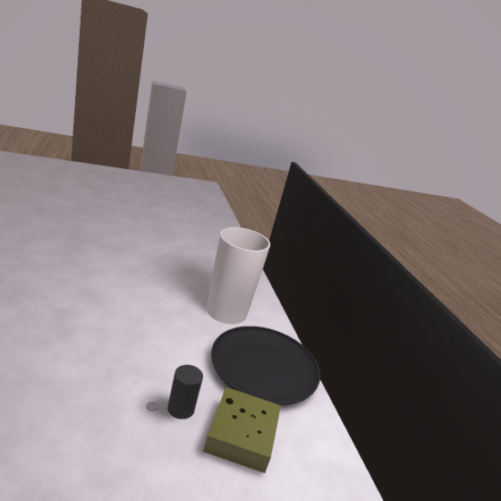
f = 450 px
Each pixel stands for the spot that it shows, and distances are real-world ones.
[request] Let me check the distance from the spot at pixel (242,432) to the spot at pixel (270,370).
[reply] 21 cm
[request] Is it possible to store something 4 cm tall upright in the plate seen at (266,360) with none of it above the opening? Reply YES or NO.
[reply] NO
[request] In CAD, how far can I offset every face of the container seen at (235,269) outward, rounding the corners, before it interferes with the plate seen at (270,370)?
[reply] 3 cm
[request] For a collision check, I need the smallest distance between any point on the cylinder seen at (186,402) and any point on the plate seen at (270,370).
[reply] 7 cm
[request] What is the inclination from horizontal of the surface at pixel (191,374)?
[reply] 0°
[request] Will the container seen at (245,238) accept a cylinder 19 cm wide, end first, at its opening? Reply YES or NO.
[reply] NO
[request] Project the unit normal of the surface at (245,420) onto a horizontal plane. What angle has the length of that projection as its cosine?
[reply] 89°
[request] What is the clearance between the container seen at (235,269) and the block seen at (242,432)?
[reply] 24 cm
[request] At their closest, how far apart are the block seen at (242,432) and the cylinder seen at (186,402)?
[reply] 4 cm
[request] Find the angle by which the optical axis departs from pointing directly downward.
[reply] 65°
